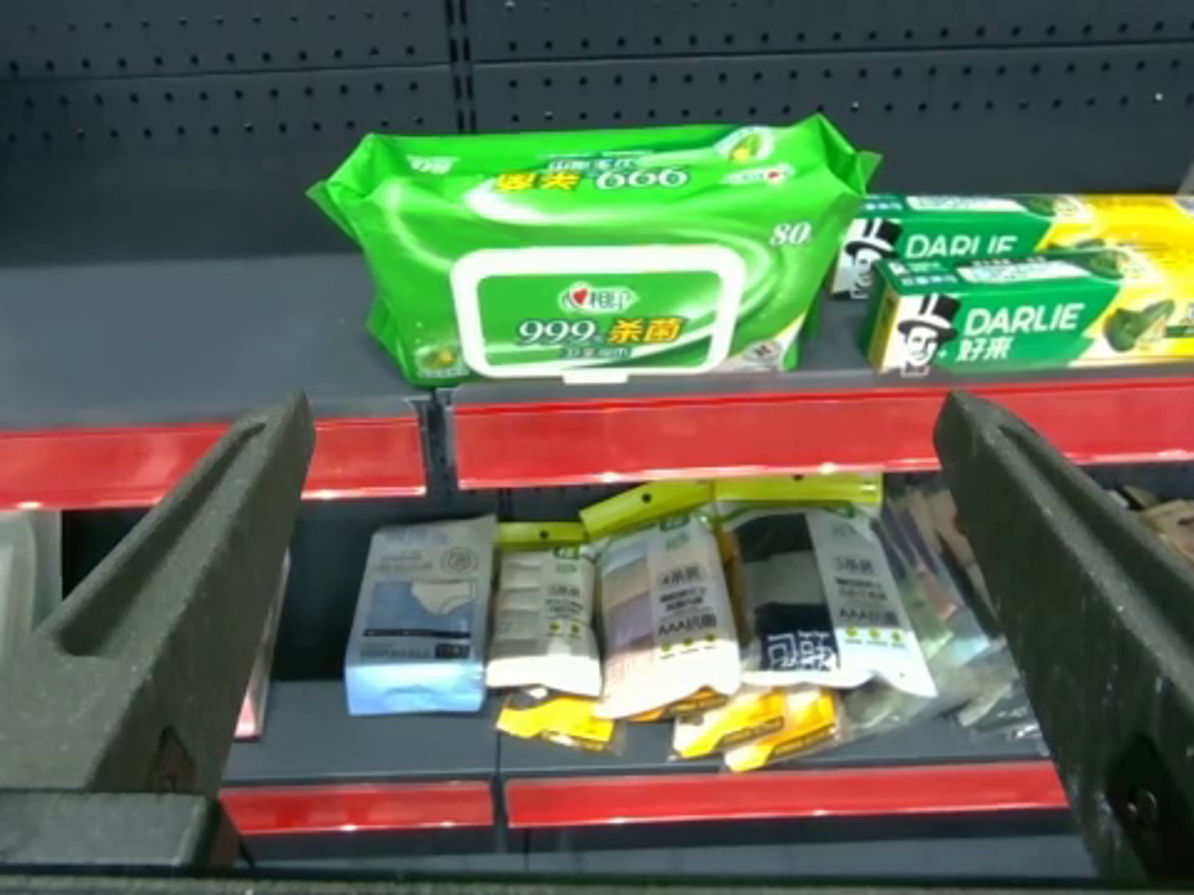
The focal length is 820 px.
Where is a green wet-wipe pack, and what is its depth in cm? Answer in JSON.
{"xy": [598, 249], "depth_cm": 31.0}
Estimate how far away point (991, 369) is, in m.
0.386
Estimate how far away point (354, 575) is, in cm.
80.2
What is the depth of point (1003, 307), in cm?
36.5
